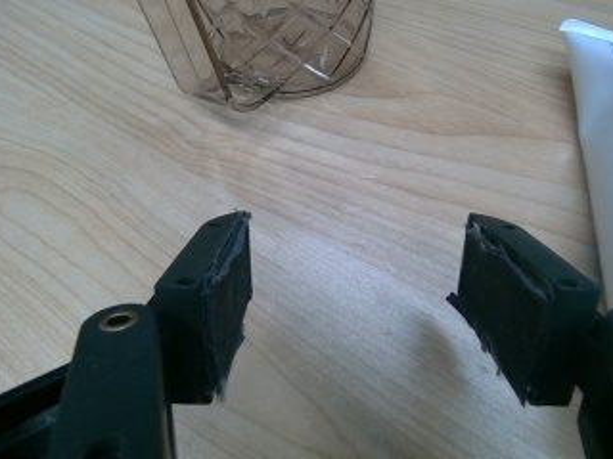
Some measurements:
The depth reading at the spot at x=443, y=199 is 14.0 cm.
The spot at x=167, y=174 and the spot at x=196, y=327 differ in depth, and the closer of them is the spot at x=196, y=327.
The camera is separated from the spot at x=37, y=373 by 11.6 cm.
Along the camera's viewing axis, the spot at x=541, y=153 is 14.9 cm out.
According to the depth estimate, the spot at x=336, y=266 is 12.9 cm from the camera.
